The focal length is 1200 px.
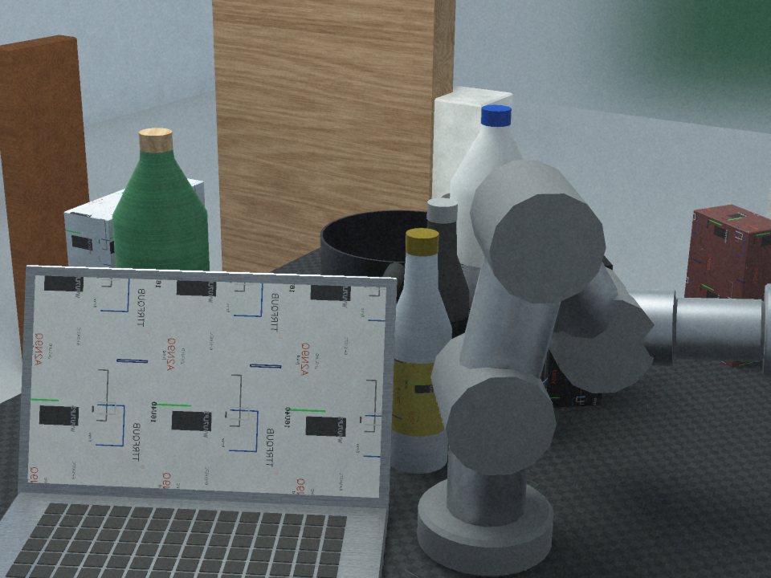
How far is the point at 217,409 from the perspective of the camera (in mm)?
1068

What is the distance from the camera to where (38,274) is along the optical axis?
1.078 m

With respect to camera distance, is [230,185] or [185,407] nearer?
[185,407]

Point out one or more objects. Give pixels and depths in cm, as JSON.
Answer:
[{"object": "bottle", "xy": [417, 360], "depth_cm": 109.9}]

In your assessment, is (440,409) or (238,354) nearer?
(440,409)

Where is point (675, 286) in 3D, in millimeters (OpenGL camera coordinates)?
(881, 9, -3651)

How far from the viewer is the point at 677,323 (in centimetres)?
102.1

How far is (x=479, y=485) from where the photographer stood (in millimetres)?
980

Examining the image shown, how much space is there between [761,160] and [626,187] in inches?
31.18

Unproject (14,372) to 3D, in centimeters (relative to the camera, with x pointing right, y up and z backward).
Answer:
(-93.2, -20.9, -301.8)

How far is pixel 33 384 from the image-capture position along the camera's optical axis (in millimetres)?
1077

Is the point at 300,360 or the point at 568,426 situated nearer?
the point at 300,360

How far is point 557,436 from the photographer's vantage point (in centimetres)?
121.6

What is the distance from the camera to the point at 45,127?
2806 millimetres

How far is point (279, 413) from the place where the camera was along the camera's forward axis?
3.495 feet

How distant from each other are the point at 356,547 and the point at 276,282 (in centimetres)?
24.1

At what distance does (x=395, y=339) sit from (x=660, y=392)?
36.7 centimetres

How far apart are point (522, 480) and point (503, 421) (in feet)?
0.255
